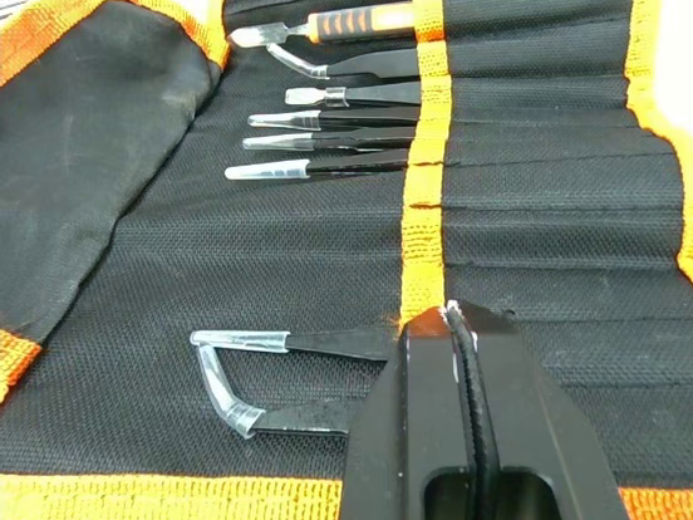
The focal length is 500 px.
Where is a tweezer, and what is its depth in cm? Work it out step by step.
Position in the image: (397, 114)
Opposite edges: (249, 123), (418, 115)
Apparent size = √((418 − 249)² + (123 − 115)²) = 169 px
Real size ≈ 6.0 cm
Depth = focal length × real size ÷ apparent size = 500 × 6.0 ÷ 169 = 17.8 cm
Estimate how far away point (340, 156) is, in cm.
15.9
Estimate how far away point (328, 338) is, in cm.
10.9
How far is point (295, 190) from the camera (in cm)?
14.3
